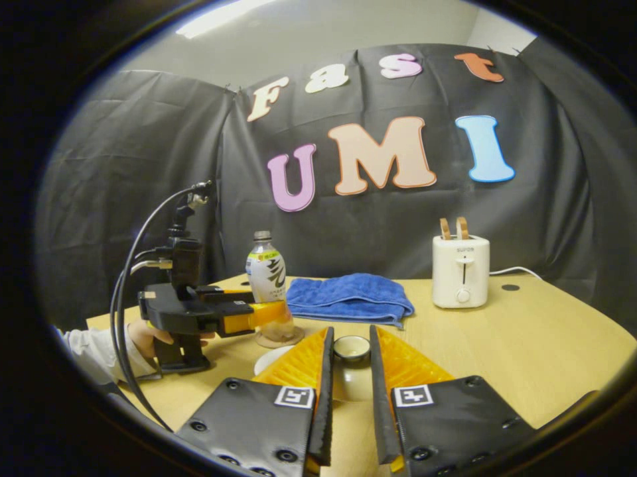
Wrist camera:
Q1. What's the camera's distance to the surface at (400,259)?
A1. 71 centimetres

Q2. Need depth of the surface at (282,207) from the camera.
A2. 97 centimetres

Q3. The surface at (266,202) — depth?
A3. 101 centimetres

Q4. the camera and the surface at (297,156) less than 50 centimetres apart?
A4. no

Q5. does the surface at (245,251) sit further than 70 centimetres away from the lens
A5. yes

